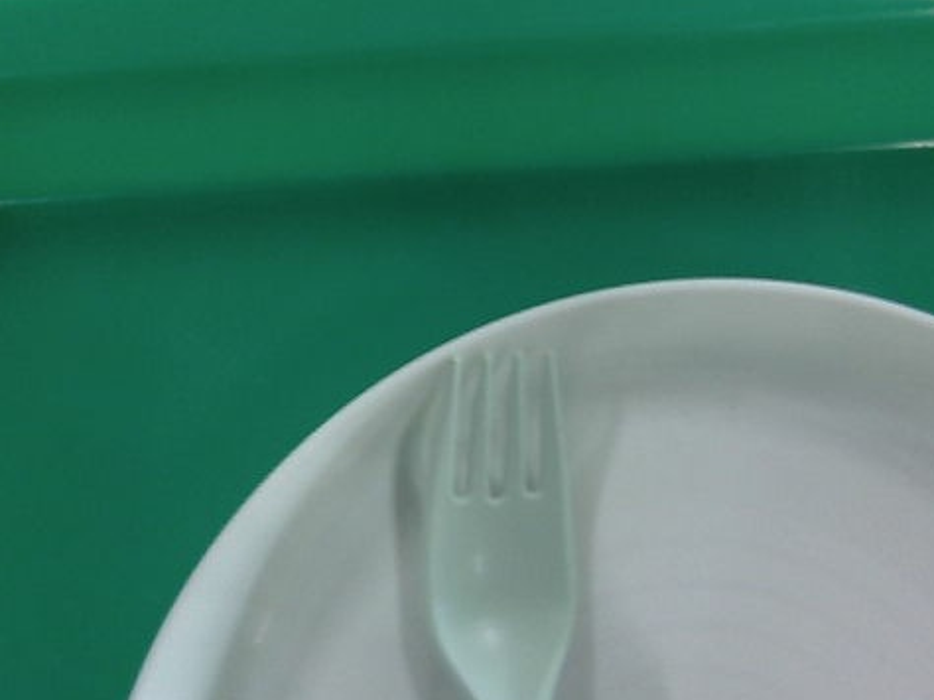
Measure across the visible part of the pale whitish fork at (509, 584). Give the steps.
Physical size ≈ 2.4 cm
Edges: (429, 588), (577, 581)
Size in the image = √((577 - 429)² + (588 - 581)²) = 148 px
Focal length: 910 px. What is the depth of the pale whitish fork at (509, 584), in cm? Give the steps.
Depth = focal length × physical size / size in the image = 910 × 2.4 / 148 = 14.8 cm
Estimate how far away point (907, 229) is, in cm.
16.2
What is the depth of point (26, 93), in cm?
13.4
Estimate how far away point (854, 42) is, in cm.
13.6
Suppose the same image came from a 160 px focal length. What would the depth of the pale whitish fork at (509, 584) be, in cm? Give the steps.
Depth = focal length × physical size / size in the image = 160 × 2.4 / 148 = 2.6 cm
